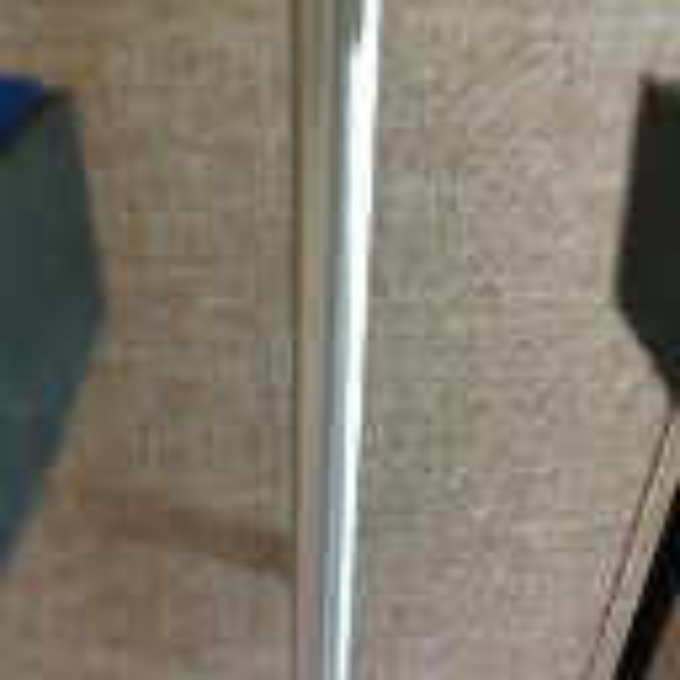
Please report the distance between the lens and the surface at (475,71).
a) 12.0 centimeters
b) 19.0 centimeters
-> b
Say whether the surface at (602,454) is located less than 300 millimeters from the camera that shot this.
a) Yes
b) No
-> a
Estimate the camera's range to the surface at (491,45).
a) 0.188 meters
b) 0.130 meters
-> a
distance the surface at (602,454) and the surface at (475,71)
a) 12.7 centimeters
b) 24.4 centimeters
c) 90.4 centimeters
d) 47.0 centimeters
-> a
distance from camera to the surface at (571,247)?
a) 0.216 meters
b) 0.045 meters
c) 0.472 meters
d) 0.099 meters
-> a
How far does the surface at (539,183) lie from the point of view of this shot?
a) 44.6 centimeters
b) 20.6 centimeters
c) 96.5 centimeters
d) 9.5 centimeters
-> b
